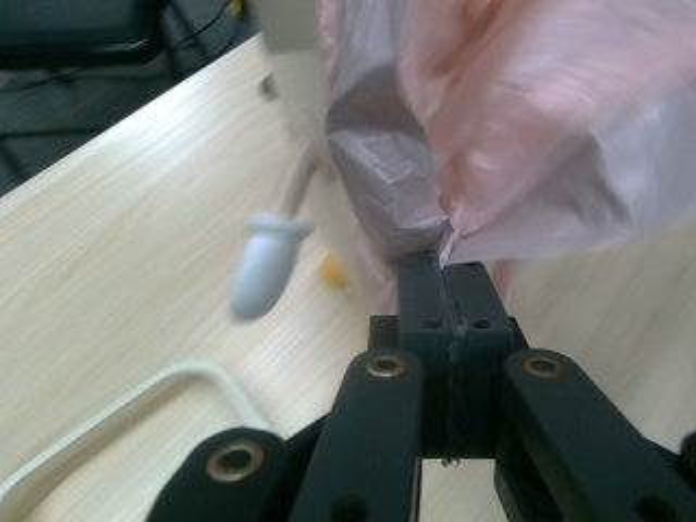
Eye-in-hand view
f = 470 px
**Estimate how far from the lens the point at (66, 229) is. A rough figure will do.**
Roughly 450 mm.

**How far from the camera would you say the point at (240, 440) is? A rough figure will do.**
Roughly 61 mm.

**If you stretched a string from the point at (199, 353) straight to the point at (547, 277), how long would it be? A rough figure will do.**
Roughly 310 mm.

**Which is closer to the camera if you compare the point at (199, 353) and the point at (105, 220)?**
The point at (199, 353).

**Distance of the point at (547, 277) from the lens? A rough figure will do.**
Roughly 420 mm.

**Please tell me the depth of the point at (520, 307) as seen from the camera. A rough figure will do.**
Roughly 406 mm.

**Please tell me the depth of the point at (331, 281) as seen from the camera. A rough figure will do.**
Roughly 420 mm.

